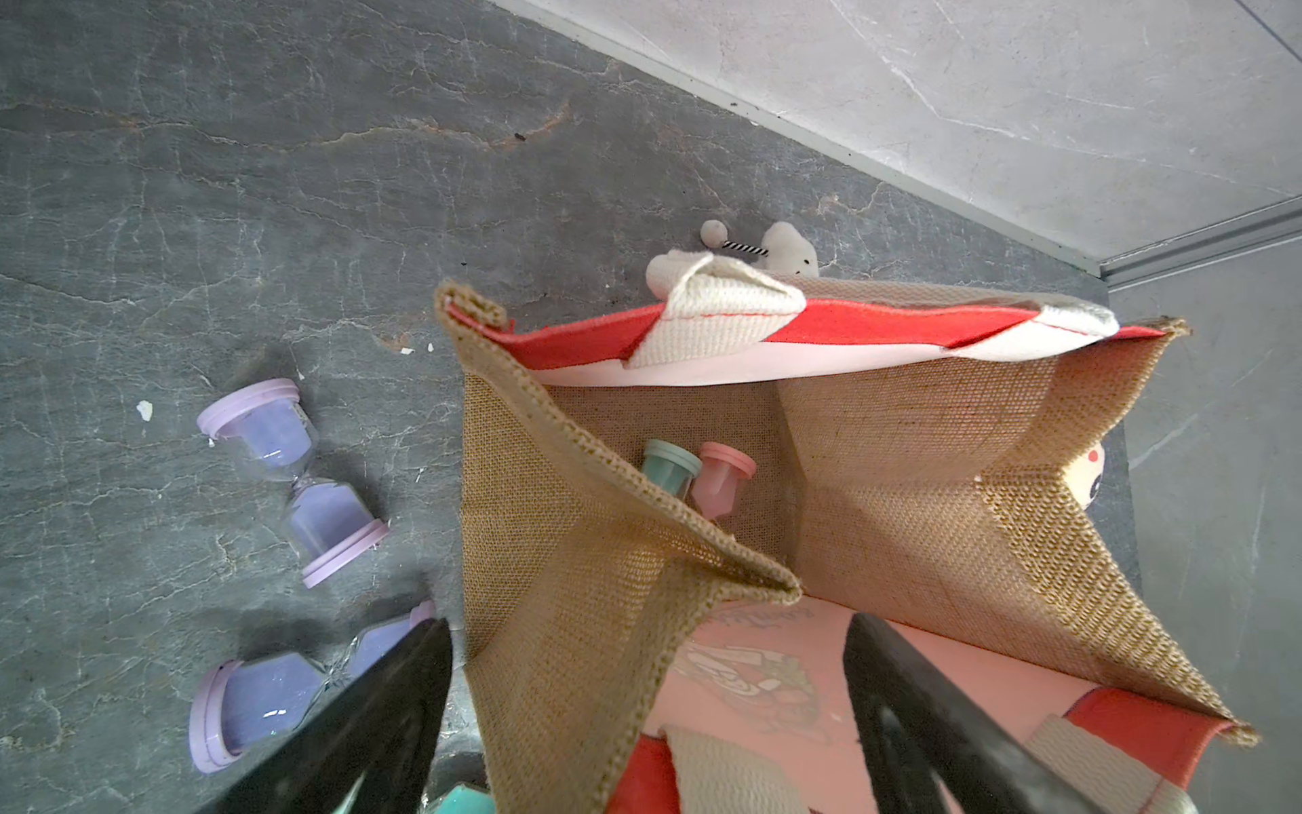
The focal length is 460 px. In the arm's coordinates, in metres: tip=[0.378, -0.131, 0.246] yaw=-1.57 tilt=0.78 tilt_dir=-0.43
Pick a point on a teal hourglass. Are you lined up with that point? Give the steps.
Teal hourglass: at (668, 467)
Where the gripper would land, going straight down: (520, 547)
Offset right in the image ≈ 0.099 m
Offset up in the image ≈ 0.050 m
Image right, in the arm's axes = (cos(yaw), sin(yaw)) = (cos(-1.57), sin(-1.57)) = (0.001, -1.000)
Image up, in the arm's axes = (-sin(yaw), cos(yaw)) = (1.000, 0.001)
Move = offset right × image right + offset up × image up = 0.099 × (0.001, -1.000) + 0.050 × (1.000, 0.001) = (0.050, -0.099) m
New position = tip + move = (0.378, -0.131) + (0.050, -0.099) = (0.428, -0.230) m
Length of the move = √(0.050² + (-0.099)²) = 0.111 m
Lined up (within 0.02 m)? 0.111 ≥ 0.02, so no
